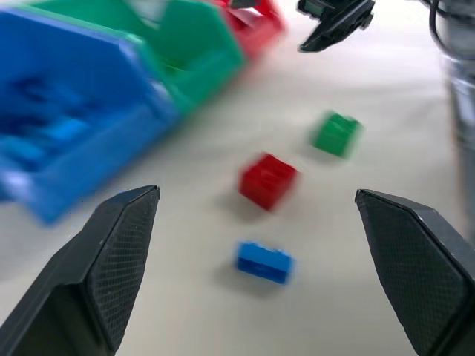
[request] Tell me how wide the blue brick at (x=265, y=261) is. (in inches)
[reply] 0.7 in
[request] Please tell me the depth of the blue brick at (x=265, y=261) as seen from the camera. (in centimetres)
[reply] 16.1 cm
